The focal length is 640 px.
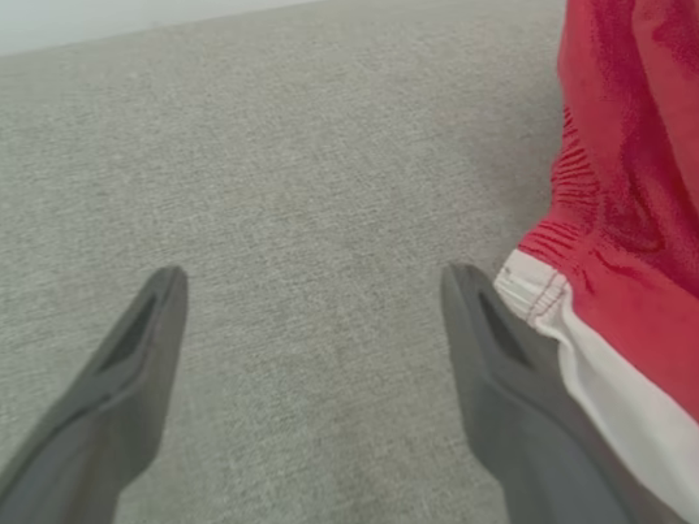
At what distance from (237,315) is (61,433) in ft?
0.413

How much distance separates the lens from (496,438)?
0.086m

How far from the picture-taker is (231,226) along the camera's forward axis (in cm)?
22.5

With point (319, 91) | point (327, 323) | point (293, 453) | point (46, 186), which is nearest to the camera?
point (293, 453)

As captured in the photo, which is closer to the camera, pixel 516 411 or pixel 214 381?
pixel 516 411

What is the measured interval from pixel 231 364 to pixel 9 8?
421 mm

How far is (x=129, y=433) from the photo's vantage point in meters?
0.081

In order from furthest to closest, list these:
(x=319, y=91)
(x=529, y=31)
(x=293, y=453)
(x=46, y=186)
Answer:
1. (x=529, y=31)
2. (x=319, y=91)
3. (x=46, y=186)
4. (x=293, y=453)

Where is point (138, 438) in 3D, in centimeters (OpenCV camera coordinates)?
(-2.8, 2.4, 8.3)

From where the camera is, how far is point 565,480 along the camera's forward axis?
7.2 centimetres

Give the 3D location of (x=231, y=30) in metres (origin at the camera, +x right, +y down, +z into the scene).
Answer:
(-0.067, -0.133, 0.357)

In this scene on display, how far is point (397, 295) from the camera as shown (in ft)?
0.679

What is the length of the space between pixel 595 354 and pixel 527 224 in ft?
0.227

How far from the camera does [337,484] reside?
0.165m

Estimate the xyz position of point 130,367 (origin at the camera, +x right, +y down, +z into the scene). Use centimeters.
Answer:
(-2.9, 1.4, 8.3)

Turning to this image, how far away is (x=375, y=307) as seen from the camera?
20.3 centimetres

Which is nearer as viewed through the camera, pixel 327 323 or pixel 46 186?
pixel 327 323

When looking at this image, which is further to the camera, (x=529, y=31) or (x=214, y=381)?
(x=529, y=31)

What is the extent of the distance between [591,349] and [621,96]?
7.3 centimetres

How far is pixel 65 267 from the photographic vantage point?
0.688 feet

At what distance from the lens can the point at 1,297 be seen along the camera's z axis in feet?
0.657

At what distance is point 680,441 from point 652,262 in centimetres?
5.0

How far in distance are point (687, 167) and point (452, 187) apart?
0.093m
